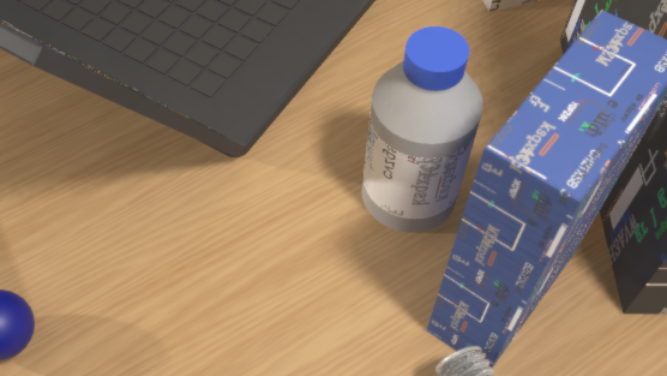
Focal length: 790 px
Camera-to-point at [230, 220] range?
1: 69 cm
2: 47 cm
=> 2
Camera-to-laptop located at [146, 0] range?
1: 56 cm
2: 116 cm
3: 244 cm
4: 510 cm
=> 1
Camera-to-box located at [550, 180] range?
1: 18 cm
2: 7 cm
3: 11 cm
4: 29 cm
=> 4
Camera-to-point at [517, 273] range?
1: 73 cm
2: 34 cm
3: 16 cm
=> 2
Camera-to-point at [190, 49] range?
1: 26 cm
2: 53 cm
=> 2
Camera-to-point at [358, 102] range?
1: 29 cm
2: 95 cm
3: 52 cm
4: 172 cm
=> 3
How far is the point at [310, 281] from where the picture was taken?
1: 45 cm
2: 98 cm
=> 1
